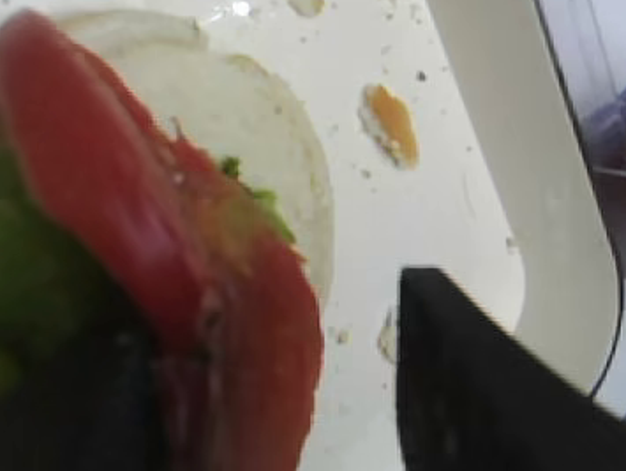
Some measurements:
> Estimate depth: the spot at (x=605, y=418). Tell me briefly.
The z-distance from the camera to the spot at (x=605, y=418) is 8.2 cm.
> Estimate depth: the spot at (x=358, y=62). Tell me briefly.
The z-distance from the camera to the spot at (x=358, y=62) is 19.4 cm.
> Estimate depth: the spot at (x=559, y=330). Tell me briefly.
The z-distance from the camera to the spot at (x=559, y=330) is 24.5 cm.
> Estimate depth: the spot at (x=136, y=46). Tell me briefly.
The z-distance from the camera to the spot at (x=136, y=46) is 14.3 cm.
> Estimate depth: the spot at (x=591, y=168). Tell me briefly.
The z-distance from the camera to the spot at (x=591, y=168) is 22.0 cm.
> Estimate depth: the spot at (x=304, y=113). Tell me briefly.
The z-distance from the camera to the spot at (x=304, y=113) is 16.8 cm.
